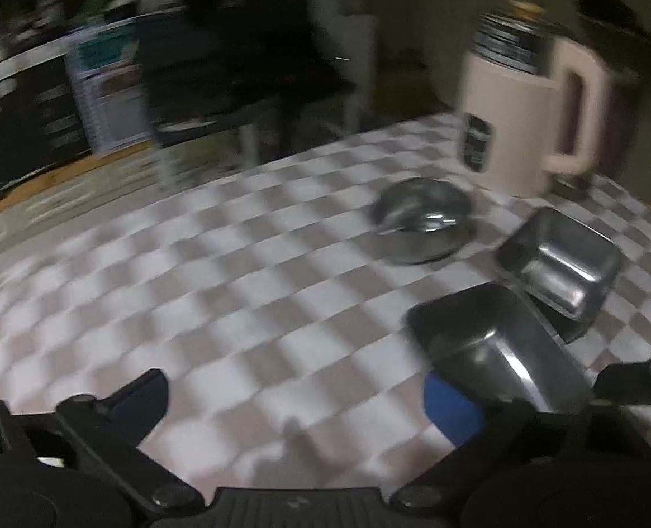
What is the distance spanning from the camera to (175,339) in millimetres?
323

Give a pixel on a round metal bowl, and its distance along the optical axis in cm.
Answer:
(421, 219), 41.3 cm

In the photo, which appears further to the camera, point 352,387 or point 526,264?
point 526,264

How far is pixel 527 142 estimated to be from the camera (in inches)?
17.10

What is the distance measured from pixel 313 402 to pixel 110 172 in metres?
1.858

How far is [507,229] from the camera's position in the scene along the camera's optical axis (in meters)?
0.432

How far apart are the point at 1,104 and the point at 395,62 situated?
92.04 inches

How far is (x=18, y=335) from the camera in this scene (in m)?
0.317

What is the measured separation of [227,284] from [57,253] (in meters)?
0.217

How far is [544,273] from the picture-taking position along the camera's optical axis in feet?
1.242

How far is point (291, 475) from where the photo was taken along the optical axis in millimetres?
242

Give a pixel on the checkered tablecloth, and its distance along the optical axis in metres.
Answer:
(209, 294), 0.360 metres

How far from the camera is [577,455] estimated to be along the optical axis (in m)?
0.066

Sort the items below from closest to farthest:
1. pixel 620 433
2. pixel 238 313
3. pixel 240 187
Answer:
pixel 620 433 < pixel 238 313 < pixel 240 187

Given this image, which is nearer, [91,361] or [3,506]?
[3,506]

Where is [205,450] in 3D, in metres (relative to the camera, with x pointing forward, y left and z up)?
(0.252, 0.079, -0.125)

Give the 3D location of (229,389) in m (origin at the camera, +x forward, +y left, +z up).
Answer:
(0.289, 0.069, -0.092)

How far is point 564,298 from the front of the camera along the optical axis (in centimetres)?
35.2

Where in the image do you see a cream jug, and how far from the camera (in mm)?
(522, 105), 409 mm
